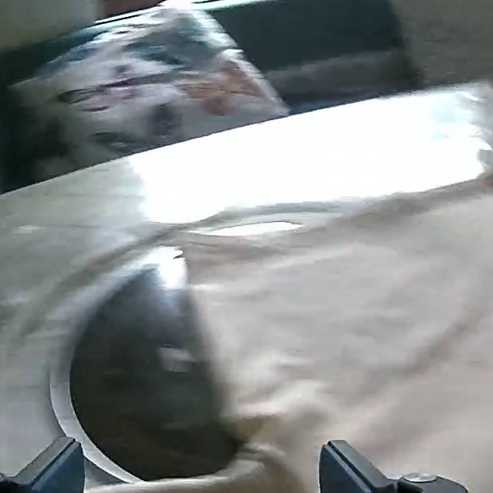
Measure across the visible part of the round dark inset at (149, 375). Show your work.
Real span ≈ 7.2 cm
Edge pixels: (70, 400), (205, 358)
Span in pixels = sqrt((205 - 70)^2 + (400 - 358)^2) = 141 px
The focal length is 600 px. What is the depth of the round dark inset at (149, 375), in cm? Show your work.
Distance = focal length * real span / span in pixels = 600 * 7.2 / 141 = 30.6 cm
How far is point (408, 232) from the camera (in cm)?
36.3
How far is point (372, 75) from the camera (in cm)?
184.6
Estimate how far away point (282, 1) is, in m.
1.725
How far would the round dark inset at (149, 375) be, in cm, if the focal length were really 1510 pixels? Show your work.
Distance = focal length * real span / span in pixels = 1510 * 7.2 / 141 = 77.1 cm
